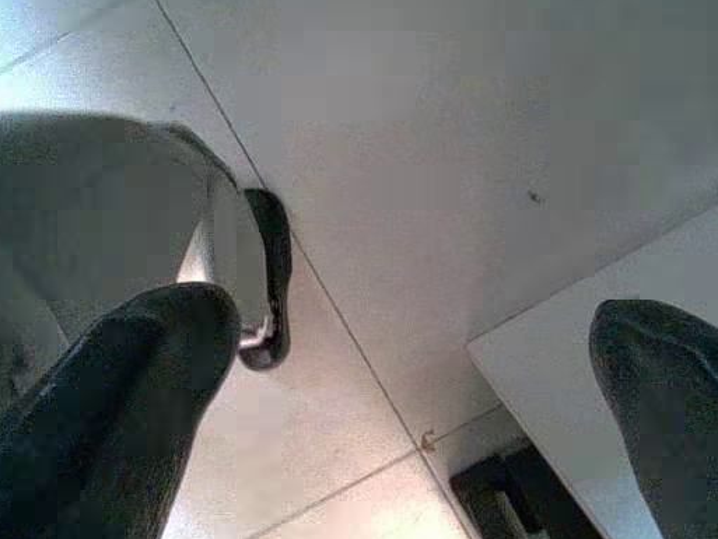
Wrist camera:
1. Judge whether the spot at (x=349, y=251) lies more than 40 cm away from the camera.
yep
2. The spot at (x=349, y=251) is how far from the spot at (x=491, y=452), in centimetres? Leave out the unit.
29.6
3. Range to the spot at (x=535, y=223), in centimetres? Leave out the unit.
62.3
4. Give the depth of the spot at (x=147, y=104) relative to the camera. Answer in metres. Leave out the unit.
0.575
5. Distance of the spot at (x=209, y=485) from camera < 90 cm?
yep
